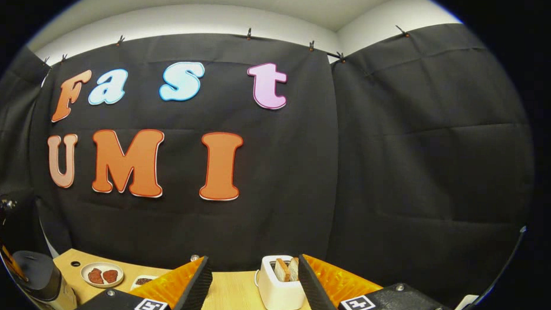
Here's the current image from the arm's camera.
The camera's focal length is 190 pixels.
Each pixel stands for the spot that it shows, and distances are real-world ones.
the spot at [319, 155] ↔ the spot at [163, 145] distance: 72.8 cm.
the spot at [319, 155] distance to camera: 93.0 cm.
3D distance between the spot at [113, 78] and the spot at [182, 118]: 52.2 cm.
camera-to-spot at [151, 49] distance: 71.2 cm.
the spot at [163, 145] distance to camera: 68.6 cm.
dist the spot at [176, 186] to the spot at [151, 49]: 86.9 cm.
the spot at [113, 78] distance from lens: 61.8 cm.
